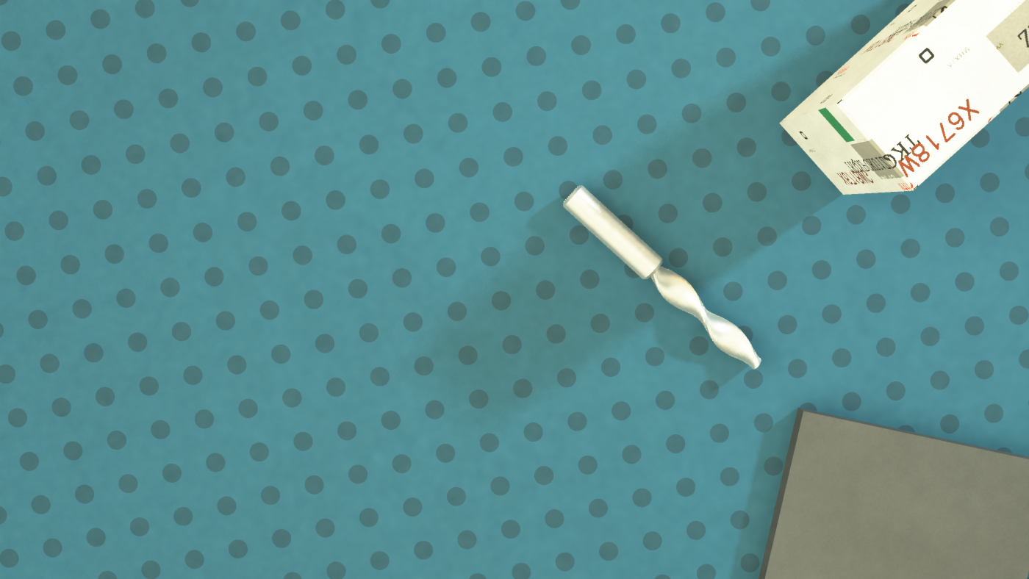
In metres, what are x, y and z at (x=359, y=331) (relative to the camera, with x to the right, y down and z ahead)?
(-0.049, 0.013, 0.394)

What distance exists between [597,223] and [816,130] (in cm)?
7.0

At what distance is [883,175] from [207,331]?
0.21m

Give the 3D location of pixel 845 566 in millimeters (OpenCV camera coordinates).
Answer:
(103, 86, 391)

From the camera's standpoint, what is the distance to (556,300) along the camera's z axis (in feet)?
1.29

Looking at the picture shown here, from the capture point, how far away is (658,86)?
0.39 metres

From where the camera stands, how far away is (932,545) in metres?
0.39

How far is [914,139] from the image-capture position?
1.053 feet

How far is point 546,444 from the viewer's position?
15.59 inches

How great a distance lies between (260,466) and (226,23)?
0.454 ft

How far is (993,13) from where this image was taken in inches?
12.56

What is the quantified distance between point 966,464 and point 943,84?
0.13 metres

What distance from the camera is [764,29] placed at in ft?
1.27

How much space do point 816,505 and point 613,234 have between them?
0.345ft

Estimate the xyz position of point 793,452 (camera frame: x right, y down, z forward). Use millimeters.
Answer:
(86, 50, 389)

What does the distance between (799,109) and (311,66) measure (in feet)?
0.49

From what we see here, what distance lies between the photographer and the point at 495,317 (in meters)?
0.39

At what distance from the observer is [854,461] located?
389 millimetres
